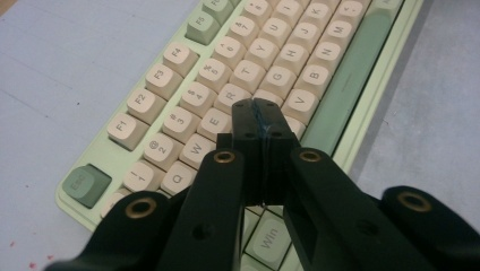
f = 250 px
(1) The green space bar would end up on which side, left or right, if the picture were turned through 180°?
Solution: Left
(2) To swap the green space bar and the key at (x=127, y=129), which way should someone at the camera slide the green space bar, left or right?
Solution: Left
